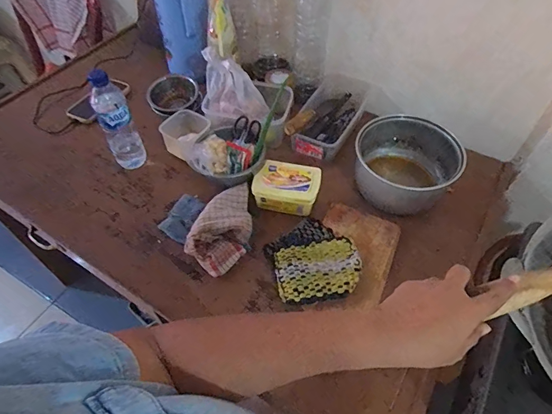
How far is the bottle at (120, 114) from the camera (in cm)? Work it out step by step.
Edges: (93, 69), (136, 169)
True span ≈ 22.8 cm
Span in pixels = √((136 − 93)² + (169 − 69)²) = 109 px
Focal length ≈ 380 px
Distance = focal length × true span / span in pixels = 380 × 22.8 / 109 = 79.5 cm
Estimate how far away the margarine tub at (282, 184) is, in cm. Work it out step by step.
Edges: (251, 182), (318, 193)
True span ≈ 14.0 cm
Span in pixels = √((318 − 251)² + (193 − 182)²) = 68 px
Distance = focal length × true span / span in pixels = 380 × 14.0 / 68 = 78.2 cm
